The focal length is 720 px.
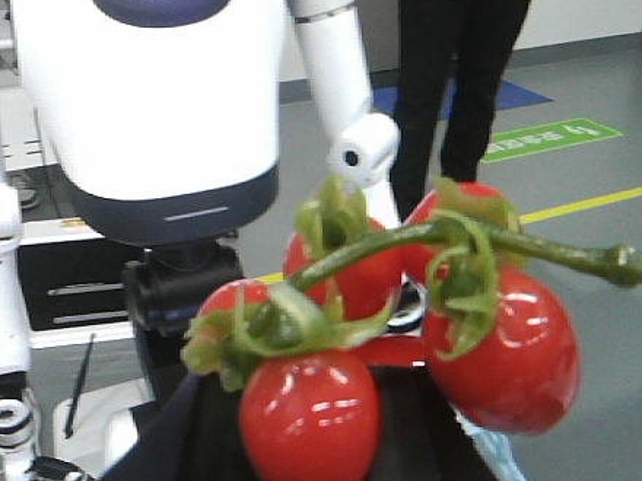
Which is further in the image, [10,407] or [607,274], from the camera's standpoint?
[10,407]

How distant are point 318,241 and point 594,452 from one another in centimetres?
173.7

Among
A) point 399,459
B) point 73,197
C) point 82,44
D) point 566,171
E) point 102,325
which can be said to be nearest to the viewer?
point 399,459

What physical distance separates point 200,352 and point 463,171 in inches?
103.37

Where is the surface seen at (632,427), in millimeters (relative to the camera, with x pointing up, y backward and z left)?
(-440, -1726, -731)

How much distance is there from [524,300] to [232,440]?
0.044 m

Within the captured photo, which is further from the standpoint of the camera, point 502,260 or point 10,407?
point 10,407

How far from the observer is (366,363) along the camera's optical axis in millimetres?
103

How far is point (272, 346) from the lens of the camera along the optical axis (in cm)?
9.7

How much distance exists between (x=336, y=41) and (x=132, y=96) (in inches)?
11.79

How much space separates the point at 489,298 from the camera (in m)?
0.099

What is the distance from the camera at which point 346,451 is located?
3.50 inches

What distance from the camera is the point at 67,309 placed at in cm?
205.2

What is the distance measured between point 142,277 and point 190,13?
37.6 cm

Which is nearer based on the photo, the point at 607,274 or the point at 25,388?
the point at 607,274

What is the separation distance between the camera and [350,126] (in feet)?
3.333

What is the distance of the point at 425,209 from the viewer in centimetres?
11.5

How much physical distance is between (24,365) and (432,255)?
3.112 feet

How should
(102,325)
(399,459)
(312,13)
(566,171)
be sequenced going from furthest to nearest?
(566,171) > (102,325) > (312,13) > (399,459)

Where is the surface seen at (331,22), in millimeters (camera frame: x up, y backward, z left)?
(284, -933, -14)

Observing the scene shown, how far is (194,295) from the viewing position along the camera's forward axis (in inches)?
38.46

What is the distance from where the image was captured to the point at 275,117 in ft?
2.914

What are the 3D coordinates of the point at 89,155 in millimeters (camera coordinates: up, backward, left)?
(97, -811, 261)
